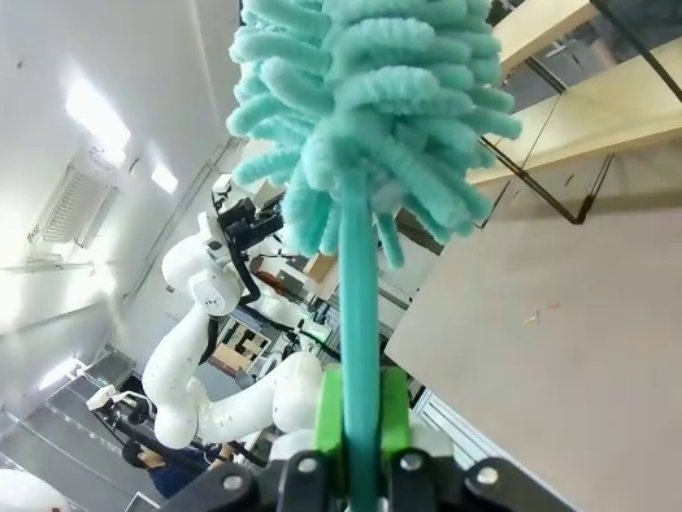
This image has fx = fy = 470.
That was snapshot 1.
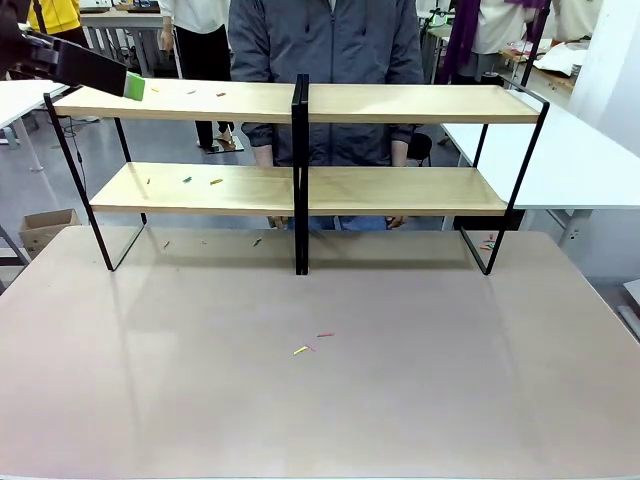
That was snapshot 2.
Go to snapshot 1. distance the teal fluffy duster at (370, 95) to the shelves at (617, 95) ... 26 in
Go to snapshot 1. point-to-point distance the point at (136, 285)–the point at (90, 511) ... 118 in
